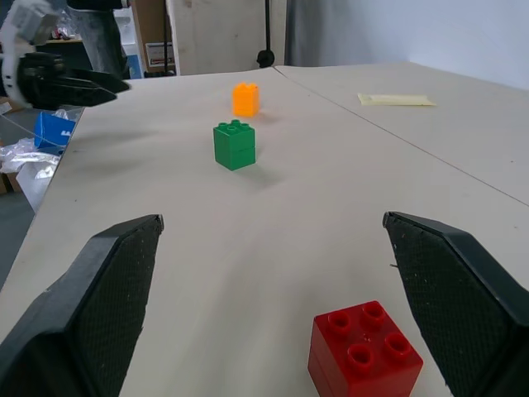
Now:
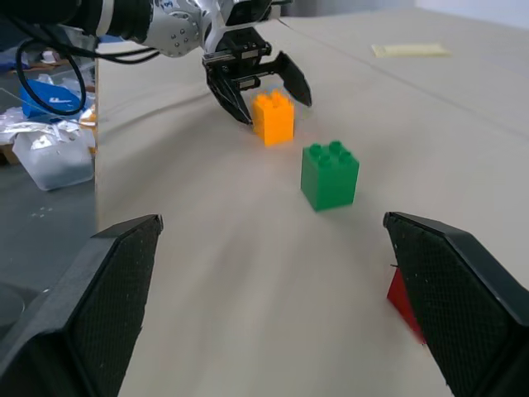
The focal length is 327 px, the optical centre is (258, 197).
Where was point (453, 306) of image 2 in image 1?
on the gripper
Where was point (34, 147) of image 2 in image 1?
[38, 177]
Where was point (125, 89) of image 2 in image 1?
[106, 124]
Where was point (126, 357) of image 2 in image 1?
on the gripper
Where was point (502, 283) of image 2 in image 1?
on the gripper
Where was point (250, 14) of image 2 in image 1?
moved
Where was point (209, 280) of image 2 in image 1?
hidden
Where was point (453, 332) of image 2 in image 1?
on the gripper
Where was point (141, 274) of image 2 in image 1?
on the gripper
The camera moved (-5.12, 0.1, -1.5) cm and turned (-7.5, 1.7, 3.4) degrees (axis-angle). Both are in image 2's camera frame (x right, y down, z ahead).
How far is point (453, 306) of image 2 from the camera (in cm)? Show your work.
In image 1: it moves with the camera, so can't triangulate
Depth by eye ≈ 6.9 cm
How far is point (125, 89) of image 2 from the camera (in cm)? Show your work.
In image 1: (106, 124)
Lens distortion: small
With the camera's turn undone = (106, 124) rotated by (7.5, -1.7, -3.4) degrees = (82, 86)
Disparity in x = 82 − 125 = -43 px
Pixels from centre = 82 − 258 = -176 px
Depth = (focal length × move right − pixels from centre × move ahead) / disparity = (327 × (-5.12) − (-176) × (-1.5)) / (-43) = (-1674.24 − 264) / (-43) = -1938.24 / (-43) = 45.1 cm
